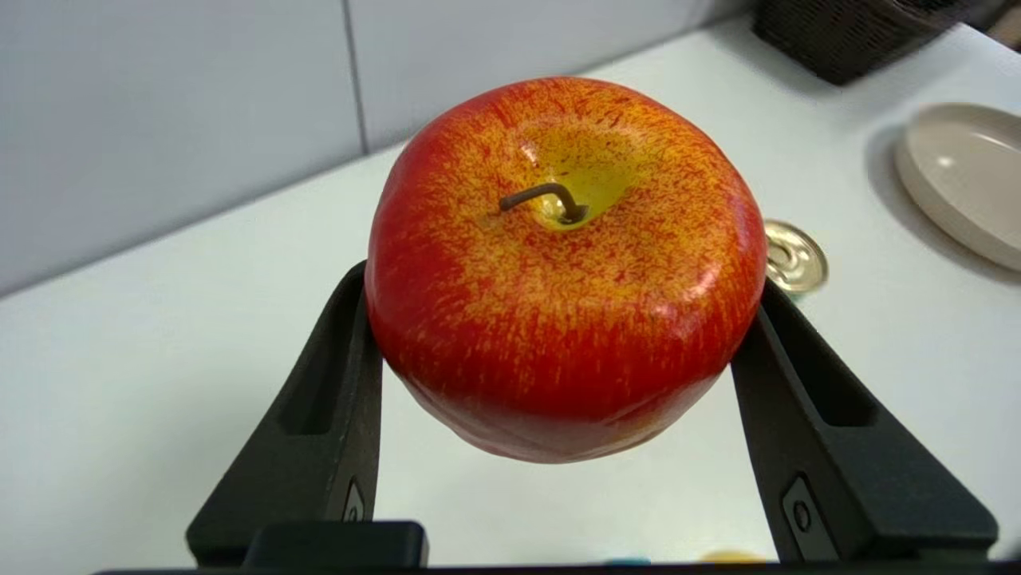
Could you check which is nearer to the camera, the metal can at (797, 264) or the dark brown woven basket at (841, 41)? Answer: The metal can.
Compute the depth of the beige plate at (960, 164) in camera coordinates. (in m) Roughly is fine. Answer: Around 0.52 meters.
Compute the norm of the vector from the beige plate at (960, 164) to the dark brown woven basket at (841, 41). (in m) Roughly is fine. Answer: Around 0.17 meters.
